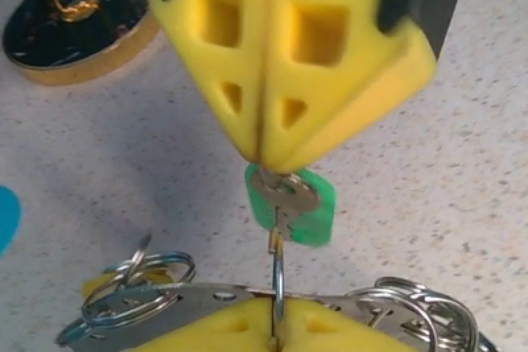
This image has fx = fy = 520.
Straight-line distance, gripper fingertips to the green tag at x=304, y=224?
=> 3.0 centimetres
